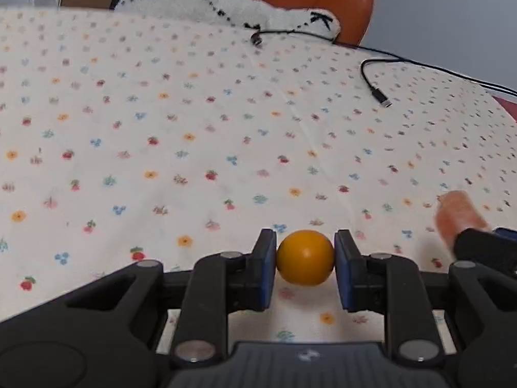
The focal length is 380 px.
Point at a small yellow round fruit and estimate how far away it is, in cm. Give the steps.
Location: (306, 251)
Edge pixels: (305, 229), (305, 285)
Apparent size = 285 − 229 = 56 px
Real size ≈ 2.1 cm
Depth = focal length × real size / apparent size = 380 × 2.1 / 56 = 14.2 cm
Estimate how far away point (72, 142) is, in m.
0.199
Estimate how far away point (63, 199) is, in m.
0.167
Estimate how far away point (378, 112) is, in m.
0.374
